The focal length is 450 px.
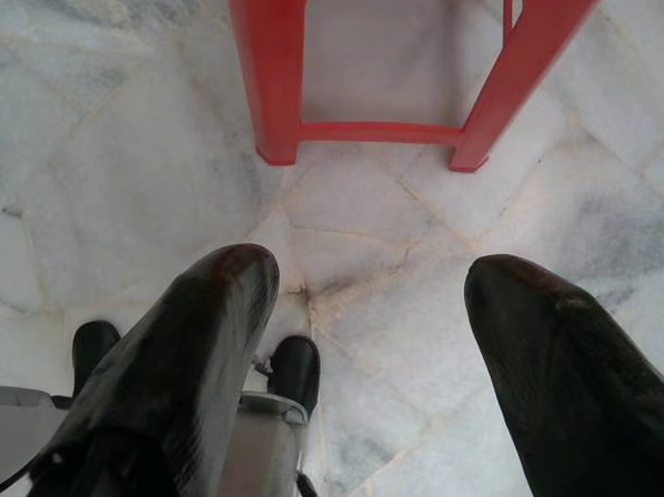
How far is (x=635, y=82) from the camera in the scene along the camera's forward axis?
2.204ft

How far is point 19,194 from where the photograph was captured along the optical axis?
25.88 inches

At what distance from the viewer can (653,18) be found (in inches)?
26.74

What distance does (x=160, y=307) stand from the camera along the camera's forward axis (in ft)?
0.225

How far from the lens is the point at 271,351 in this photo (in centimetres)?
64.2

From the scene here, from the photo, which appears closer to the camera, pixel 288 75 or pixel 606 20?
pixel 288 75

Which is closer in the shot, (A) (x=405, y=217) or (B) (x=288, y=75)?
(B) (x=288, y=75)

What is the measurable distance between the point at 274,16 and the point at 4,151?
1.829 feet

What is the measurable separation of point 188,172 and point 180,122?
0.254 feet

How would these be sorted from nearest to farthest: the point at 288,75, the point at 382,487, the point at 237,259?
the point at 237,259 → the point at 288,75 → the point at 382,487

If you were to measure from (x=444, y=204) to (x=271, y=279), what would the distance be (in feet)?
1.912

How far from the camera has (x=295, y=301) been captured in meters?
0.645

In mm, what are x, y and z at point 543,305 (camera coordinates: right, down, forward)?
(34, 9, 72)

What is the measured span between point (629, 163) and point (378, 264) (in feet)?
1.335

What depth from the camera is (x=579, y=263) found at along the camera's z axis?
652 millimetres

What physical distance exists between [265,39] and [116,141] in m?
0.405

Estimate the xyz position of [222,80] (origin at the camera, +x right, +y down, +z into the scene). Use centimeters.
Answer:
(-16.5, -25.3, 66.6)

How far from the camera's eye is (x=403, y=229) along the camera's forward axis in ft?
2.133

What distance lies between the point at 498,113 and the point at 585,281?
1.054 feet

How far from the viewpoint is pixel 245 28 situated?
1.155 ft

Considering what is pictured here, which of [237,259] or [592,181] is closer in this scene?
[237,259]

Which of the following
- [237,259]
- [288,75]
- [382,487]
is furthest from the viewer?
[382,487]

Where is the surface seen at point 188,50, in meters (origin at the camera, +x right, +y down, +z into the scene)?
(-0.219, -0.301, 0.669)
